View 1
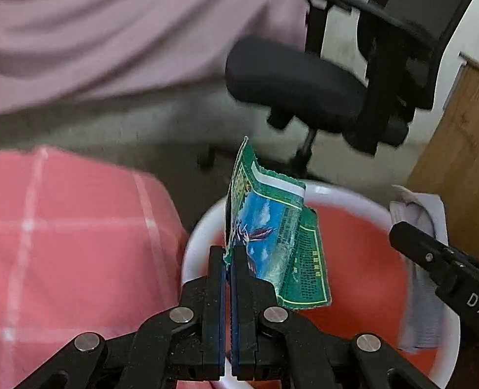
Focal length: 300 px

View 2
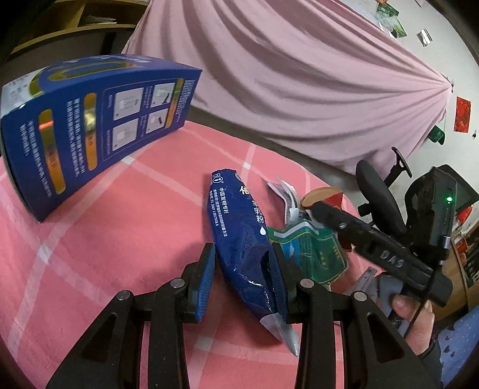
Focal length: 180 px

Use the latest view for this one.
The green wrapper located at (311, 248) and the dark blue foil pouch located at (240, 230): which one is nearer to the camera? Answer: Going with the dark blue foil pouch.
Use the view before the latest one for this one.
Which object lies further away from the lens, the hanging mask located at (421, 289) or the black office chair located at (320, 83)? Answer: Probably the black office chair.
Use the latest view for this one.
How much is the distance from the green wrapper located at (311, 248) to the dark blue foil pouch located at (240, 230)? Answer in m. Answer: Best guess: 0.071 m.
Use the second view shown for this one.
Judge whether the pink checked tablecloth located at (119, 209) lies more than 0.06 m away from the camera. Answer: yes
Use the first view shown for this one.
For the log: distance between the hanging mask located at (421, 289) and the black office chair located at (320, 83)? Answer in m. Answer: About 0.530 m.
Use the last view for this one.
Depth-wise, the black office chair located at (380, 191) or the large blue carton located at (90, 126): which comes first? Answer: The nearer one is the large blue carton.
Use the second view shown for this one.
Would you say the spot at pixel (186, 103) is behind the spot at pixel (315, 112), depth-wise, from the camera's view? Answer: no
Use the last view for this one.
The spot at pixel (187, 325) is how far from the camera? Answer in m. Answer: Looks like 0.091 m.
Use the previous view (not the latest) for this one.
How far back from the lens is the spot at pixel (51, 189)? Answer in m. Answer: Roughly 0.238 m.
